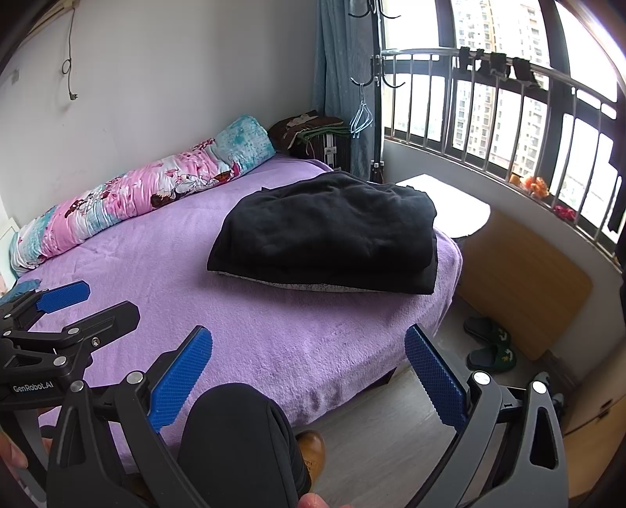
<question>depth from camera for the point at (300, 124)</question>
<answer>Roughly 130 cm.</answer>
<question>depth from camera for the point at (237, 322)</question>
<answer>Roughly 51 cm.</answer>
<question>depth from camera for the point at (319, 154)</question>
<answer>Roughly 134 cm.</answer>
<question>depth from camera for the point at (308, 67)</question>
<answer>Roughly 140 cm.</answer>
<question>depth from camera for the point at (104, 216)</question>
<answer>Roughly 87 cm.</answer>
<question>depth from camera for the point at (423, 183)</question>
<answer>Roughly 94 cm.</answer>
